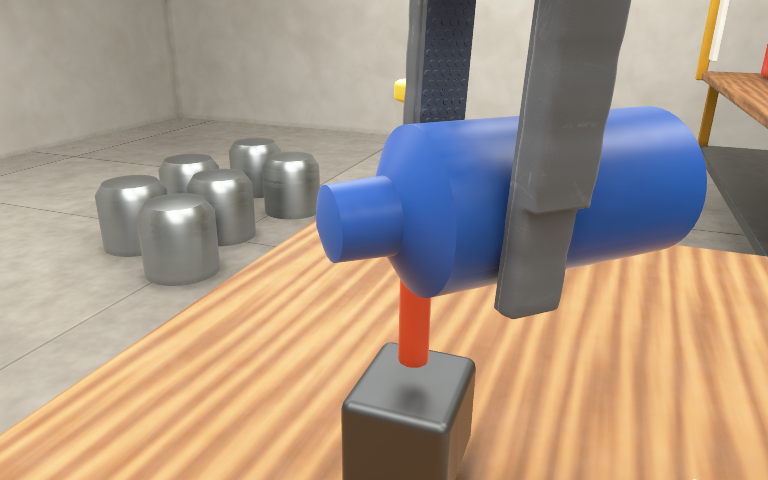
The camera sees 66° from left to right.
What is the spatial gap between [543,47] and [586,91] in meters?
0.020

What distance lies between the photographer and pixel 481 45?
562.5 cm

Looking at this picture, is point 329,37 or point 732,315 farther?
point 329,37

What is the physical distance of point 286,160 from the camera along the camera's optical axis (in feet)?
11.807

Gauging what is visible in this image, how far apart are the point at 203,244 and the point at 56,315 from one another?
2.227 ft

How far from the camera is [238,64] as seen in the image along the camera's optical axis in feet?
21.652

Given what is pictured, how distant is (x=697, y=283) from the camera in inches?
40.64

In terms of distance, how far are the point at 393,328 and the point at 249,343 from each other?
0.687 ft

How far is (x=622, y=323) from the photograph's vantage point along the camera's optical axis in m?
0.895

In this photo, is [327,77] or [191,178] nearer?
[191,178]

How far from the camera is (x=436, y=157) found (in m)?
0.209

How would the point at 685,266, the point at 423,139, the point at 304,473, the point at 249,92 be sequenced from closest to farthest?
1. the point at 423,139
2. the point at 304,473
3. the point at 685,266
4. the point at 249,92

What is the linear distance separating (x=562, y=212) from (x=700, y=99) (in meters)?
5.760

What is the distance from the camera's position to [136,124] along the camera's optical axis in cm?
649.1

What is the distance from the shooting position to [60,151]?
17.553ft

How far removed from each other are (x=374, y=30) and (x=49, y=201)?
3468 mm

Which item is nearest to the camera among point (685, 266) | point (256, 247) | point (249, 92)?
point (685, 266)

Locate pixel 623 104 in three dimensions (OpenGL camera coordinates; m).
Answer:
(2.191, 1.240, -5.368)

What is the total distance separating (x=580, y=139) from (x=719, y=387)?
695 mm

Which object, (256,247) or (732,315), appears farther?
(256,247)

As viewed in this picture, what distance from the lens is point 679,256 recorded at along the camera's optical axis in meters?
1.147

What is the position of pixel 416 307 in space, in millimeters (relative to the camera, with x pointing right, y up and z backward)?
(28, -58, -507)

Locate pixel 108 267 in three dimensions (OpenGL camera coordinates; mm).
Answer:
(-1392, -139, -2964)
